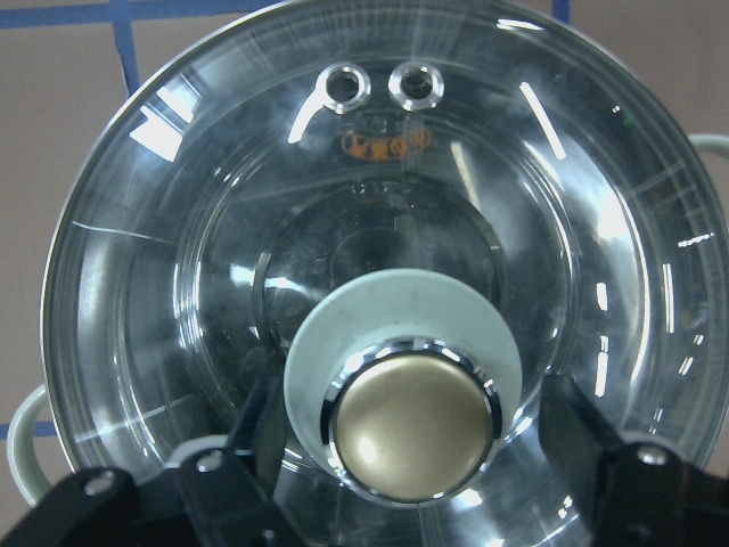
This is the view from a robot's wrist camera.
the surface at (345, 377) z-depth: 0.12 m
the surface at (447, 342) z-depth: 0.13 m
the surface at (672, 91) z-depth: 0.30 m
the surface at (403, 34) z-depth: 0.17 m
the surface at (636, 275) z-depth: 0.19 m
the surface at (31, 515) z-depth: 0.09 m
